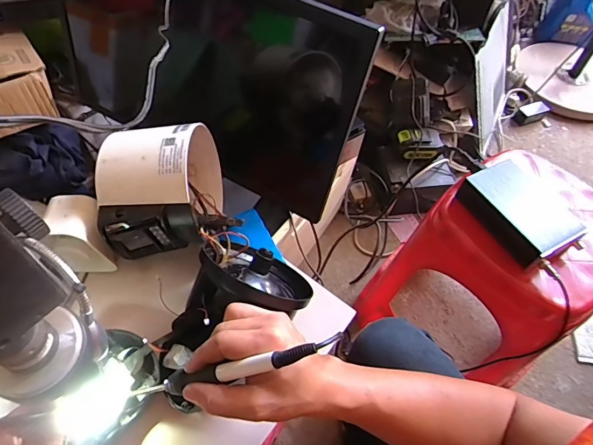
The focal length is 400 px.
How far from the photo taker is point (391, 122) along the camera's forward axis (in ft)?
3.561

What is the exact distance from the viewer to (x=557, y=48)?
4.883 ft

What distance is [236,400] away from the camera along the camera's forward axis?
31.9 cm

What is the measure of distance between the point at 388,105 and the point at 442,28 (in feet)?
0.817

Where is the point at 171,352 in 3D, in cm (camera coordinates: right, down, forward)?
(-13.2, 13.7, 42.3)

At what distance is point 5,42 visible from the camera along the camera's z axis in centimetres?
80.1

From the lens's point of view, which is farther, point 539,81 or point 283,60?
point 539,81

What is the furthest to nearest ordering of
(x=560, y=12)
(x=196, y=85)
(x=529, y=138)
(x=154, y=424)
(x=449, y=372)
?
(x=560, y=12), (x=529, y=138), (x=196, y=85), (x=449, y=372), (x=154, y=424)

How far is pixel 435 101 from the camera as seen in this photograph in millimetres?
1118

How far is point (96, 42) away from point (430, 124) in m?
0.840

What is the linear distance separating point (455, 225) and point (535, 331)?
18.9 centimetres

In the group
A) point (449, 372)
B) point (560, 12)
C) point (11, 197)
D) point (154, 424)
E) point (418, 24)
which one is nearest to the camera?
point (11, 197)

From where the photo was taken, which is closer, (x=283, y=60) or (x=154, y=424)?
(x=154, y=424)

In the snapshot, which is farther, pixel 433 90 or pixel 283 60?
pixel 433 90

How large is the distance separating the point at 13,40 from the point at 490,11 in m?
1.199

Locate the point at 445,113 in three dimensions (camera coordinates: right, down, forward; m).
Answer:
(0.407, -0.297, 1.118)

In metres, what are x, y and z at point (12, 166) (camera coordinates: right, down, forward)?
(-0.575, -0.112, 0.802)

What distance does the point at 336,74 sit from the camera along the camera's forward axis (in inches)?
27.62

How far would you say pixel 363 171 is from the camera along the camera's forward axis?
1.131 m

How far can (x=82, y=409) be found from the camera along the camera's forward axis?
399 mm

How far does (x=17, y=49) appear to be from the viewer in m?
0.796

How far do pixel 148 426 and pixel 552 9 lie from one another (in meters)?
2.033

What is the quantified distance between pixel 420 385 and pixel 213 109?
103.8 cm
